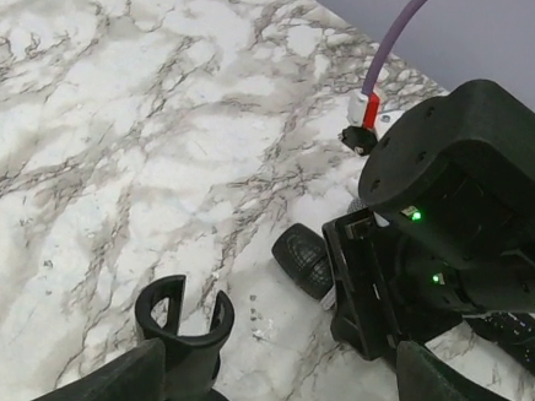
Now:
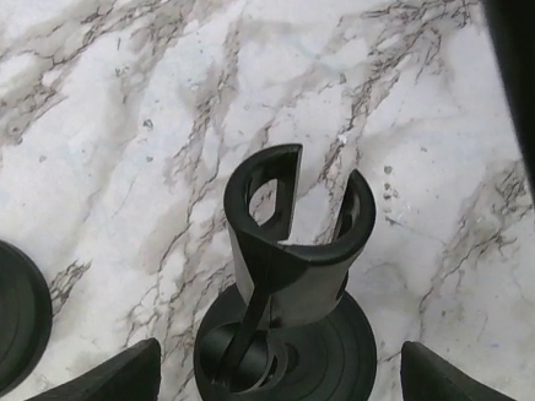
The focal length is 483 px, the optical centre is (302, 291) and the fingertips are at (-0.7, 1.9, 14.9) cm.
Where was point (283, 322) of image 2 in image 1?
[172, 400]
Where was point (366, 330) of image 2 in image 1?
out of view
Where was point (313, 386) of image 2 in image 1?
out of view
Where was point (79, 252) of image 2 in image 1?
out of view
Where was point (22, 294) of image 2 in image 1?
out of view
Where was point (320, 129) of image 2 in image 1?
[198, 267]
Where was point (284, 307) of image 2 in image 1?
[174, 385]
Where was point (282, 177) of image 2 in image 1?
[173, 296]
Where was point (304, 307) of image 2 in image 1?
[189, 384]
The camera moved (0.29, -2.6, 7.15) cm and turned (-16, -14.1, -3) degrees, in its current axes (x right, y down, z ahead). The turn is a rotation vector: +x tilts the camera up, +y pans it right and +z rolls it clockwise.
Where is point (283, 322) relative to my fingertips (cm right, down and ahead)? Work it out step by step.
Same point in image 1: (172, 400)
Lens distortion: small
Without the rotation = (172, 400) rotated by (16, 14.1, 3) degrees = (294, 258)
Parallax in y = 258 − 322 = -64 px
Pixels from centre = 258 − 291 = -33 px
Depth = (focal length × move down − pixels from centre × move ahead) ÷ parallax = (483 × (-2.6) − (-33) × 7.15) ÷ (-64) = (-1255.8 − (-235.95)) ÷ (-64) = -1019.85 ÷ (-64) = 15.9 cm
Right of the camera = (x − centre x) × depth ÷ focal length = (283 − 302) × 15.9 ÷ 483 = -0.6 cm
Down from the camera = (y − centre y) × depth ÷ focal length = (322 − 291) × 15.9 ÷ 483 = 1.0 cm
Offset = (right, down, depth) − fingertips = (-0.6, 1.0, 15.9) − (-0.7, 1.9, 14.9) = (0.1, -0.9, 1.0) cm
Is that point where the fingertips would close? maybe
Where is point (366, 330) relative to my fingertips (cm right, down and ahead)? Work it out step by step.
Same point in image 1: out of view, so can't triangulate
Estimated depth ≈ 29.9 cm
Right of the camera = (x − centre x) × depth ÷ focal length = (366 − 302) × 29.9 ÷ 483 = 4.0 cm
Down from the camera = (y − centre y) × depth ÷ focal length = (330 − 291) × 29.9 ÷ 483 = 2.4 cm
Offset = (right, down, depth) − fingertips = (4.0, 2.4, 29.9) − (-0.7, 1.9, 14.9) = (4.7, 0.5, 15.0) cm
Is that point where the fingertips would close? no
